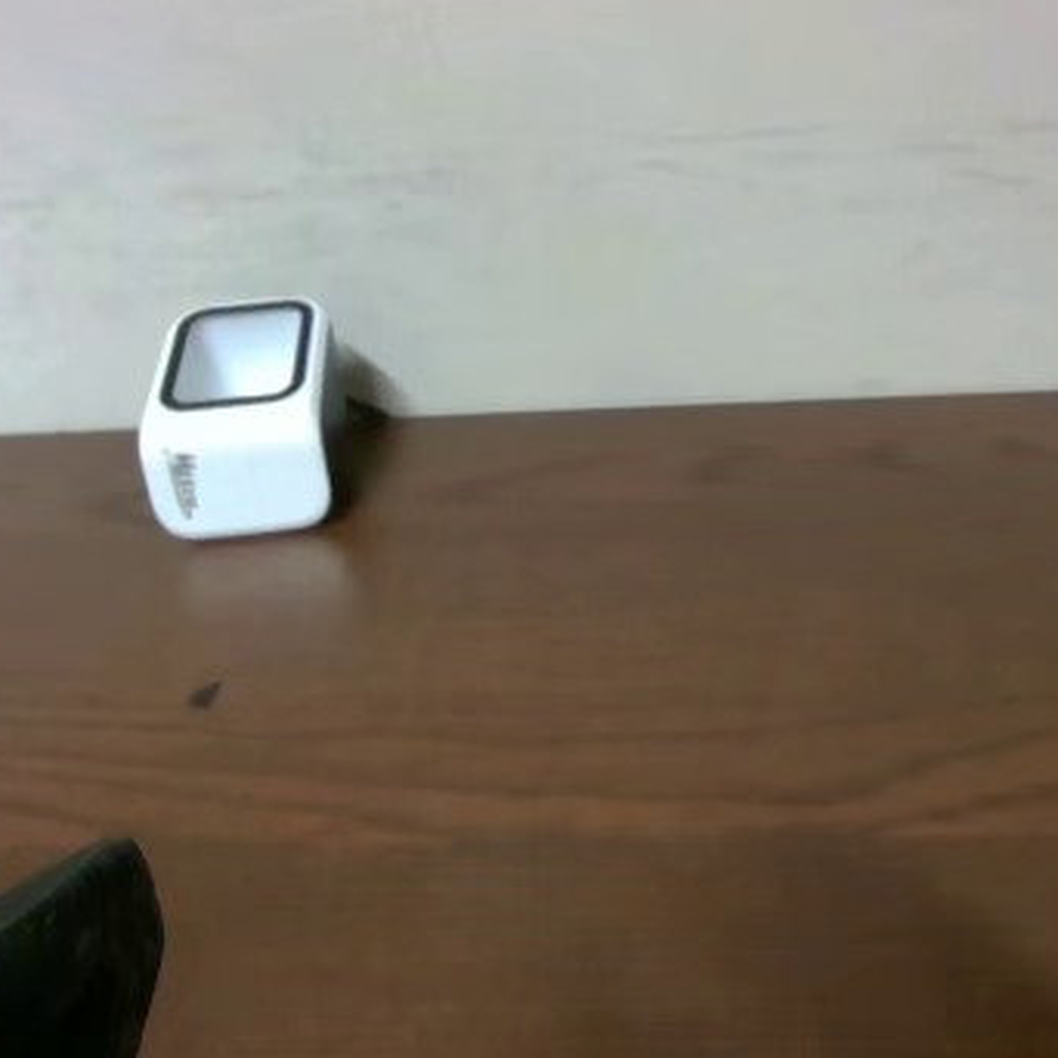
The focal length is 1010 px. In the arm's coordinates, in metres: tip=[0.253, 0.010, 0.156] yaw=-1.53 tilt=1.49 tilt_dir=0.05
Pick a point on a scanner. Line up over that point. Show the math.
Scanner: at (239, 416)
Where the gripper would land: below the picture
Error right in the picture ≈ -0.203 m
Error up in the picture ≈ 0.383 m
Picture right, in the arm's axes = (cos(yaw), sin(yaw)) = (cos(-1.53), sin(-1.53)) = (0.041, -0.999)
Picture up, in the arm's axes = (-sin(yaw), cos(yaw)) = (0.999, 0.041)
Move = error right × picture right + error up × picture up = -0.203 × (0.041, -0.999) + 0.383 × (0.999, 0.041) = (0.374, 0.218) m
Goal = tip + move = (0.253, 0.010) + (0.374, 0.218) = (0.627, 0.228) m
Length of the move = √(0.374² + 0.218²) = 0.433 m
Lined up before moving (within 0.02 m)? 0.433 ≥ 0.02, so no
